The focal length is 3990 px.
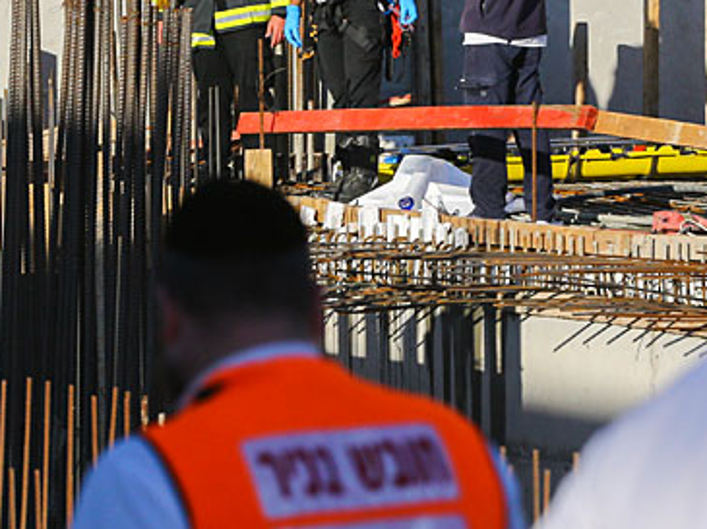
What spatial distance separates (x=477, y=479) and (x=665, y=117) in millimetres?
22766

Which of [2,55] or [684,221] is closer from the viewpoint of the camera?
[684,221]

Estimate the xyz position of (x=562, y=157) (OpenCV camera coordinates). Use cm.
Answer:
(126, -64, 2412)

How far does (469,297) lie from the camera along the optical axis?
14.1 metres

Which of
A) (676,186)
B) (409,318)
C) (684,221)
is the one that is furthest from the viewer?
(676,186)

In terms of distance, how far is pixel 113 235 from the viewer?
12627 millimetres

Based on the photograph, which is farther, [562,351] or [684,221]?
[684,221]

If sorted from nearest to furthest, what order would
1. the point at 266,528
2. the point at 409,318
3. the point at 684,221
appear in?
1. the point at 266,528
2. the point at 409,318
3. the point at 684,221

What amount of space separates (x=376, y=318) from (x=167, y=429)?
11230 millimetres

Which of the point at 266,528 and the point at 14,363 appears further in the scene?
the point at 14,363

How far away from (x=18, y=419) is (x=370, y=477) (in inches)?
318

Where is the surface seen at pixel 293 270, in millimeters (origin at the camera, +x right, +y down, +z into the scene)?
(-63, 6, 4207)

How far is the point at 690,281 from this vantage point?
45.9 feet

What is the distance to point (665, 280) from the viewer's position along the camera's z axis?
13819 millimetres

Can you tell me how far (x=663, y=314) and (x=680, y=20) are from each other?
45.1ft

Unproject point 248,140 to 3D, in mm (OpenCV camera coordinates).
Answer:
(-516, -612, 19700)

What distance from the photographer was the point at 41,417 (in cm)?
1198

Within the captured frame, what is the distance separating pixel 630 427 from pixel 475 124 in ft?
43.5

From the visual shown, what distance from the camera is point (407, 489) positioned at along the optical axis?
4033 mm

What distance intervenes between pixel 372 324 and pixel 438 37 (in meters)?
10.5

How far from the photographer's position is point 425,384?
49.5 feet

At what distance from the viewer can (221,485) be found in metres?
3.83

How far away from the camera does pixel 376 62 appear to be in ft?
66.3
